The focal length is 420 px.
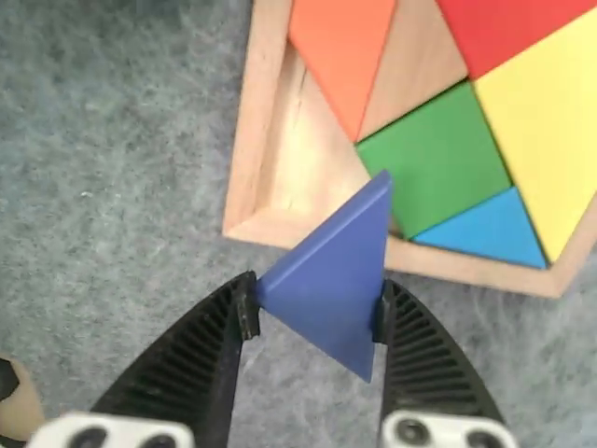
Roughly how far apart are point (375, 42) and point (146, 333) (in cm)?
13.5

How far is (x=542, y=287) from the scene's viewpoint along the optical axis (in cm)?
15.0

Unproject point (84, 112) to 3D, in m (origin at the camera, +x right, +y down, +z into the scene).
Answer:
(-0.069, -0.034, 0.130)

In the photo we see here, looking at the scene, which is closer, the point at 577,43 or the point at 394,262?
the point at 577,43

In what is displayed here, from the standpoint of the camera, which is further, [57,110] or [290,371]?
[290,371]

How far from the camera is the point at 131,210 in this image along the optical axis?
144 millimetres

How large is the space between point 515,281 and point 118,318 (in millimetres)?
149

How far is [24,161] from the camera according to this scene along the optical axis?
0.137 meters

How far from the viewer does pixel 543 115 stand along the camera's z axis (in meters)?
0.122

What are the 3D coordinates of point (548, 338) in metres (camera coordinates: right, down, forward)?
(0.096, 0.046, 0.169)

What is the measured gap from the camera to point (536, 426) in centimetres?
19.2

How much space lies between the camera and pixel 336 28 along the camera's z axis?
11.2 centimetres

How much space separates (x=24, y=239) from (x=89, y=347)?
0.168ft

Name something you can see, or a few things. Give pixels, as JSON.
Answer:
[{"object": "dark blue triangle", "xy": [331, 281]}]

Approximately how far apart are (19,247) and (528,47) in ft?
0.577

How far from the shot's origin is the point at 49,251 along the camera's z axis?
152 millimetres

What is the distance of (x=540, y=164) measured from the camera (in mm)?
128
